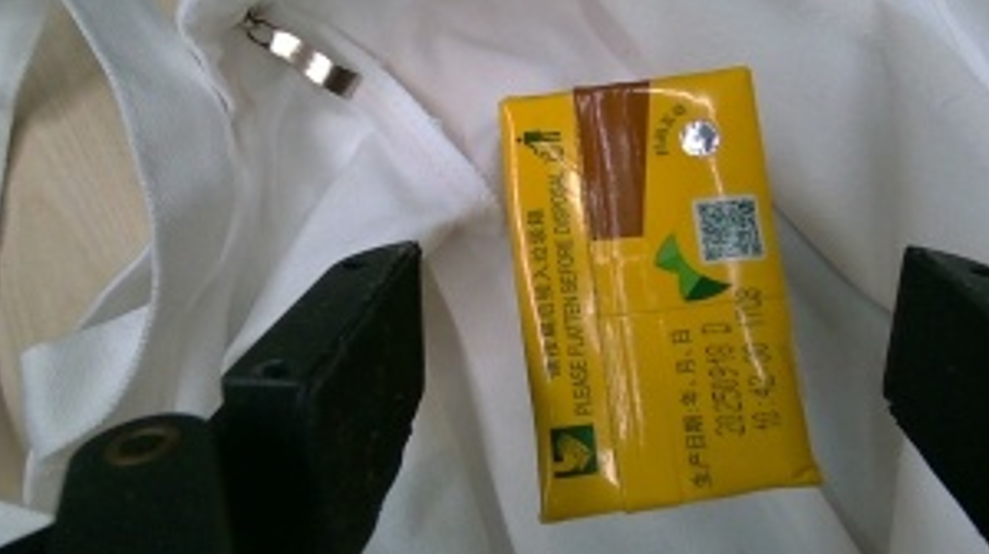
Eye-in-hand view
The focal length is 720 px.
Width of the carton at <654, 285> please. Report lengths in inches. 1.5
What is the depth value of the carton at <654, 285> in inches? 4.1
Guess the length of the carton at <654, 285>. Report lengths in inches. 2.4
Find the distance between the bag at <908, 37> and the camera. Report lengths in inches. 7.0
